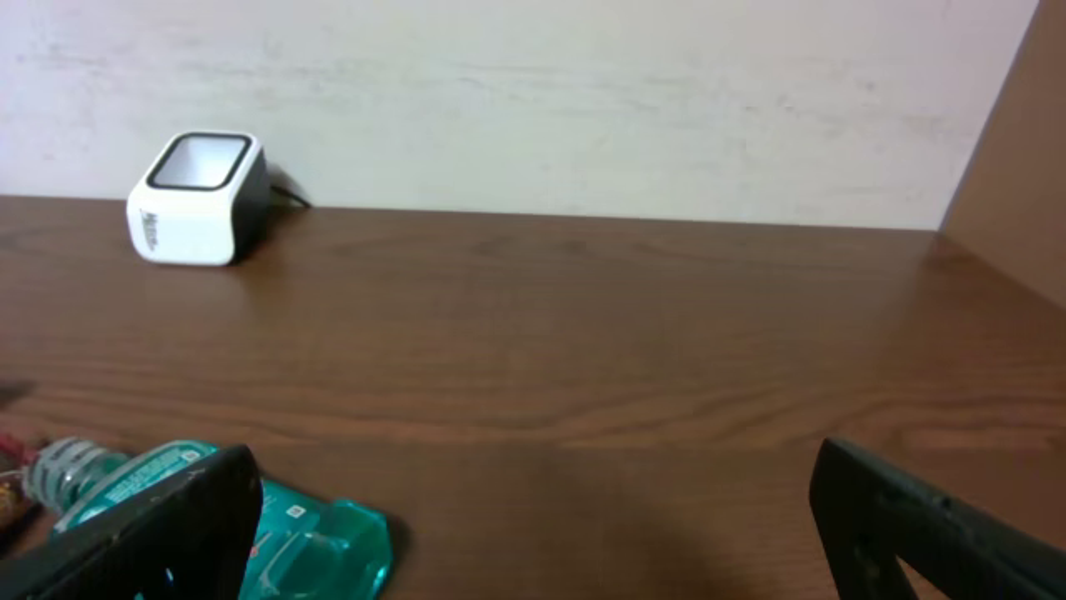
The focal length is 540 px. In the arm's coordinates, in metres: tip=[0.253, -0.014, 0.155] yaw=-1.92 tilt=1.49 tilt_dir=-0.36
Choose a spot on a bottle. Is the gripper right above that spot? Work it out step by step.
Bottle: pixel (288, 517)
Spot straight below the gripper: below the image
Offset right in the image: about -0.098 m
Offset up in the image: about 0.089 m
Image right, in the arm's axes = (cos(yaw), sin(yaw)) = (cos(-1.92), sin(-1.92)) = (-0.342, -0.940)
Image up, in the arm's axes = (-sin(yaw), cos(yaw)) = (0.940, -0.342)
Move = offset right * image right + offset up * image up = -0.098 * (-0.342, -0.940) + 0.089 * (0.940, -0.342) = (0.117, 0.062) m
Target = tip + move = (0.253, -0.014) + (0.117, 0.062) = (0.370, 0.048) m
Length of the move = sqrt(0.117^2 + 0.062^2) = 0.132 m
Lined up (within 0.02 m)? 0.132 >= 0.02, so no
